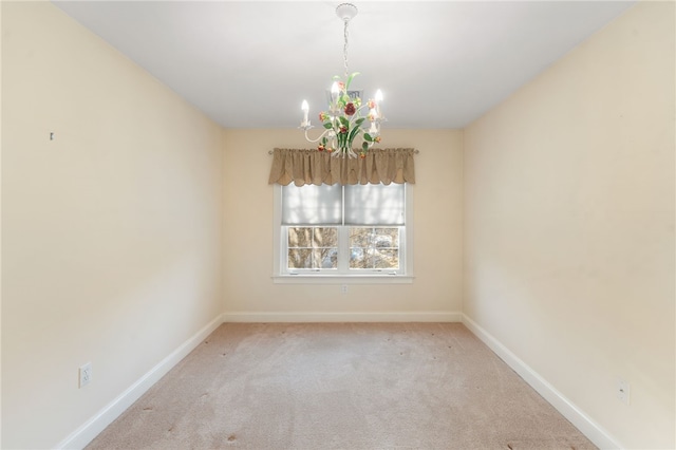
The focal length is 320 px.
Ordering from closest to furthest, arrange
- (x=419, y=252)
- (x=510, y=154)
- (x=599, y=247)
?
(x=599, y=247)
(x=510, y=154)
(x=419, y=252)

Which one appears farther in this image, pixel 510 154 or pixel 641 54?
pixel 510 154

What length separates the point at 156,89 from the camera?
2695 mm

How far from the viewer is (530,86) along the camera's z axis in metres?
2.69

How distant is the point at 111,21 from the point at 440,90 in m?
2.52

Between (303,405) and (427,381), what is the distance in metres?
1.07

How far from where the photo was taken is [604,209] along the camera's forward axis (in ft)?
6.36

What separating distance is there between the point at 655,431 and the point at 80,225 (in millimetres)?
3397

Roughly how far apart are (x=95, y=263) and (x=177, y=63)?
1570 millimetres

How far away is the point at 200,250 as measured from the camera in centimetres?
354

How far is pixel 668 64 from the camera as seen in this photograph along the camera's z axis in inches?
62.1

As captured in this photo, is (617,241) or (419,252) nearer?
(617,241)

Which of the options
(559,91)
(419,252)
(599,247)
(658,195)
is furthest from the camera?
(419,252)

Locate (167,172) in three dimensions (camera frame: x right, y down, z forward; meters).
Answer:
(-1.55, -0.48, 2.87)

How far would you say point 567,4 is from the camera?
1.75m

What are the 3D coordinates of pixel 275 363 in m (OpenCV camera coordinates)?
(-0.60, 1.32, 3.00)

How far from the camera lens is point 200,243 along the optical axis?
11.6ft

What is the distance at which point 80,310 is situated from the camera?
195cm

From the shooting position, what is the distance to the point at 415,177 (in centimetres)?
418

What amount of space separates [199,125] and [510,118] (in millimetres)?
3227

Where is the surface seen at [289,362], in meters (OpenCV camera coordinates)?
(-0.46, 1.32, 3.03)

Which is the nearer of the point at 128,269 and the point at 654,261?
the point at 654,261

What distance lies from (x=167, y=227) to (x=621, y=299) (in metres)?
3.39
